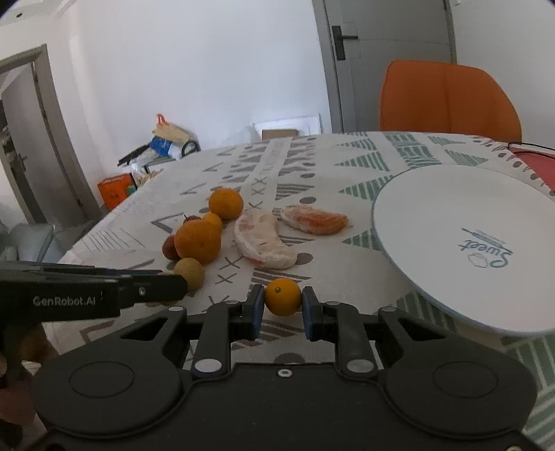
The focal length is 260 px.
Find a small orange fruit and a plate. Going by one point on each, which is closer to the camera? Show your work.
Small orange fruit: pixel (283, 296), depth ≈ 12.8 cm
Plate: pixel (451, 222), depth ≈ 20.8 cm
Comparison: 12.8 < 20.8
Closer to the camera: small orange fruit
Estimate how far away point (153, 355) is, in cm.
5.6
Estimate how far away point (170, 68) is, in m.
1.513
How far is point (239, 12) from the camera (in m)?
1.227
